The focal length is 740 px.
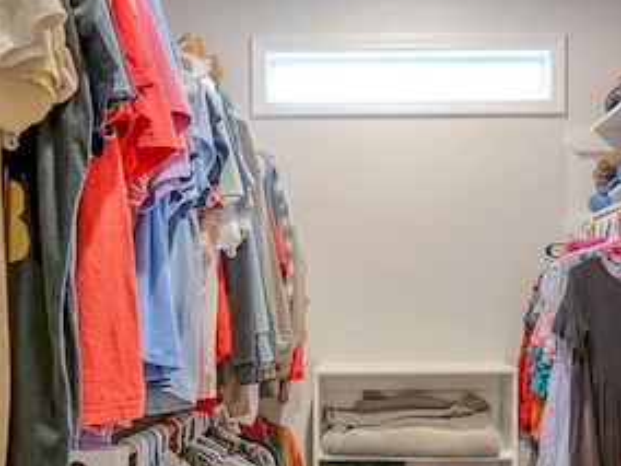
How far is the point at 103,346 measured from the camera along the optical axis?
0.97 m

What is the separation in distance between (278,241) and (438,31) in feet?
4.37

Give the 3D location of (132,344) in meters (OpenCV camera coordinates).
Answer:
(-0.24, 0.15, 0.99)

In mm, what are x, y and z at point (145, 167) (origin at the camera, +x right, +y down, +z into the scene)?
(-231, -88, 1073)

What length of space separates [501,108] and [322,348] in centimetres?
123

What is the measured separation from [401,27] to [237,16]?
0.67 m

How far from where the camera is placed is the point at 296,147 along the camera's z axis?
3.12 meters

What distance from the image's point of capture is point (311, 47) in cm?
315

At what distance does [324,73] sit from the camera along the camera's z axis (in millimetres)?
3195

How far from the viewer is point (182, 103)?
1.13 m

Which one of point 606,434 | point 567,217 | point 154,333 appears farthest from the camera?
point 567,217

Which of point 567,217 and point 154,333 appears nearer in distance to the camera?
point 154,333

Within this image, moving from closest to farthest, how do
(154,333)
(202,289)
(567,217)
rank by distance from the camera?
(154,333) → (202,289) → (567,217)

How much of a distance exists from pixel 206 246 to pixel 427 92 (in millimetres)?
1848

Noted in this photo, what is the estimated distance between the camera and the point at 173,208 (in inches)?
50.8

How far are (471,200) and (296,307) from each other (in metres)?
0.96

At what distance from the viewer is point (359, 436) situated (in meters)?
2.57

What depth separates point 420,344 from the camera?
9.84 ft

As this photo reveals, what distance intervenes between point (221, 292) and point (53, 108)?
0.85 m

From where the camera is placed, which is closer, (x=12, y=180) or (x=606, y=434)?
(x=12, y=180)

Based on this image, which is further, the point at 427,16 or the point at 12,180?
the point at 427,16

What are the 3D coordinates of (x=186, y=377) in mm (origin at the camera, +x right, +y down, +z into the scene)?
(-212, 251, 1266)

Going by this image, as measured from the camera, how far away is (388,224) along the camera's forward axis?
3.07 meters
